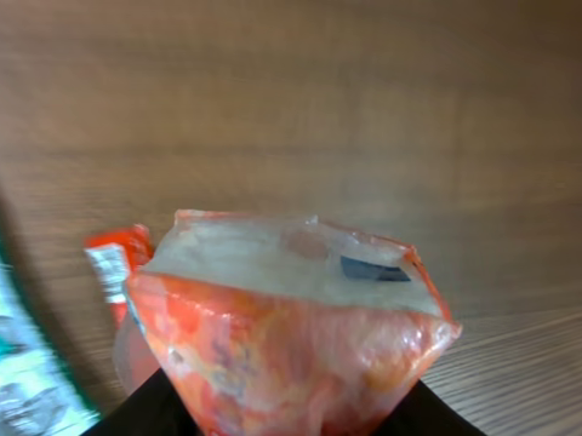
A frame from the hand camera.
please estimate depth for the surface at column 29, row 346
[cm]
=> About 20.2 centimeters.
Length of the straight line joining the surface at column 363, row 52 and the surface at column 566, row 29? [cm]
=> About 24.2 centimeters.
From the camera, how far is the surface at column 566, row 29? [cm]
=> About 38.5 centimeters.
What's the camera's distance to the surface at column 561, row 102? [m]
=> About 0.385 meters.
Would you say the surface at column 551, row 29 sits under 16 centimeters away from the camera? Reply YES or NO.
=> NO.
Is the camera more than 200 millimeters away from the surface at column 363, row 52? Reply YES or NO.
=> YES.
